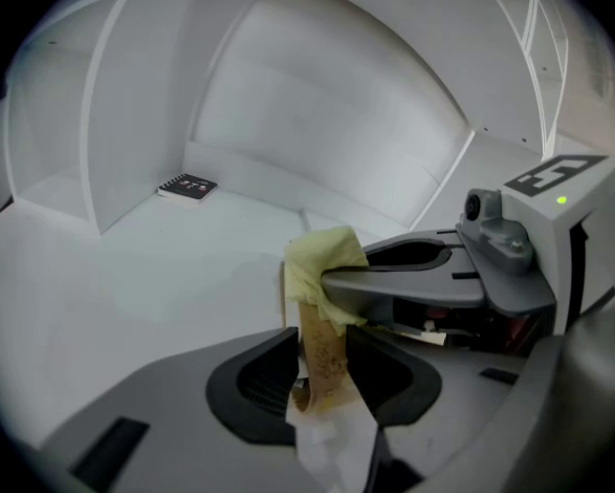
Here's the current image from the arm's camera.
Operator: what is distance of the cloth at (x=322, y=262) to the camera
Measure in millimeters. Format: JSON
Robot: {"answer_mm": 111}
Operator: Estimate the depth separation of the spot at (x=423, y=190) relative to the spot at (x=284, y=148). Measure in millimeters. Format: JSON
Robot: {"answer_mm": 113}
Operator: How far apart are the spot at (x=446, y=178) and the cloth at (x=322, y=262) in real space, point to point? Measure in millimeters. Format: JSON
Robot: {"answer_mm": 595}
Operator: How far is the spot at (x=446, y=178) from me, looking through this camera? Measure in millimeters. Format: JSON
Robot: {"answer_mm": 399}
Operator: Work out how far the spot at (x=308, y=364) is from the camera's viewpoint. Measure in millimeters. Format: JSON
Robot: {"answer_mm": 87}
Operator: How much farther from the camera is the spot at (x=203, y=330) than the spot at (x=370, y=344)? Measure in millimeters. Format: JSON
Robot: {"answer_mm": 38}
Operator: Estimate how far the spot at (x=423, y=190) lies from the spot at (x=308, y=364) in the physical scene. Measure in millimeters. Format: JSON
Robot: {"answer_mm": 583}
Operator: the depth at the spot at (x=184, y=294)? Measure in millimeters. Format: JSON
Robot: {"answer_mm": 122}
